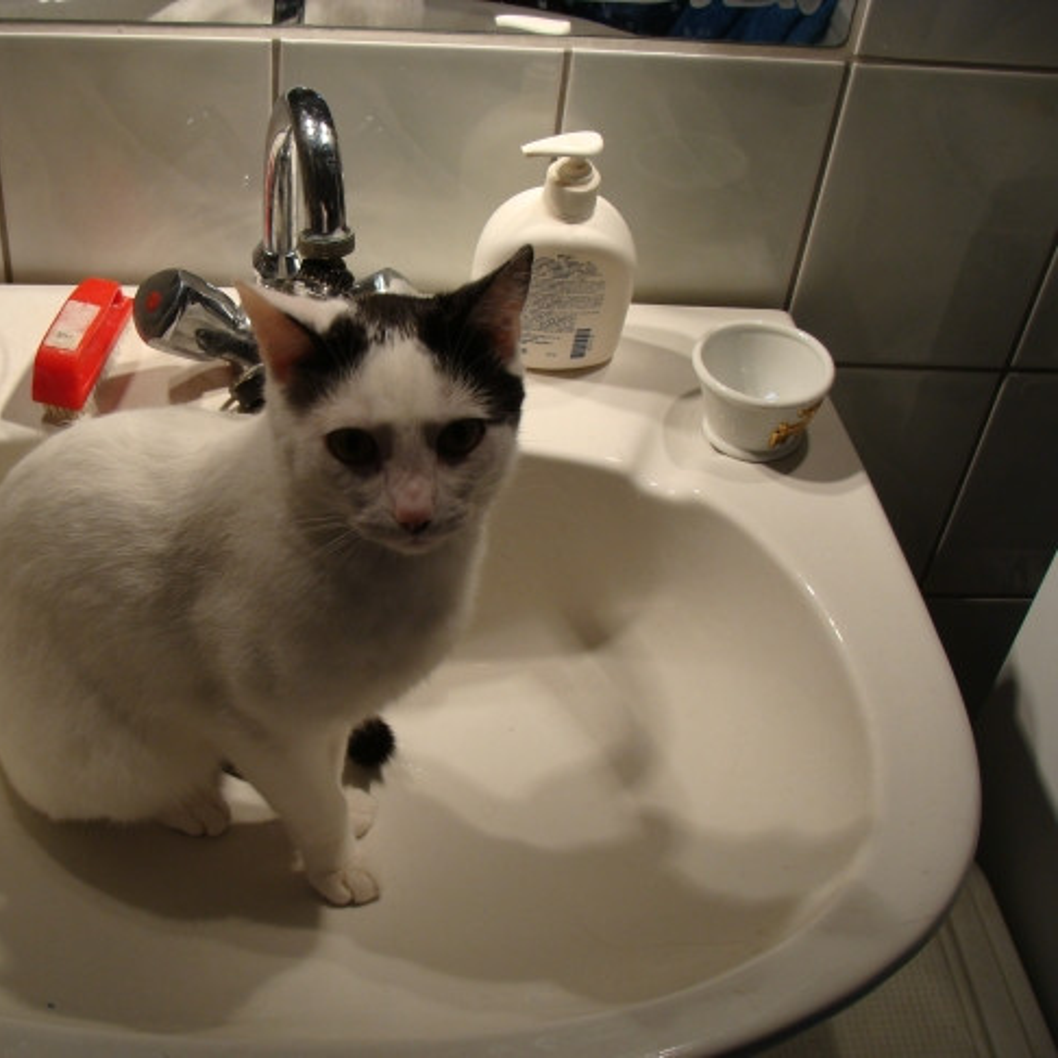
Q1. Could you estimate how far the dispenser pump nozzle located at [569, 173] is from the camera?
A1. About 0.937 meters

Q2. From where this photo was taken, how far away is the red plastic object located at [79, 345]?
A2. About 0.945 meters

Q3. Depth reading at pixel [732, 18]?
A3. About 0.962 meters

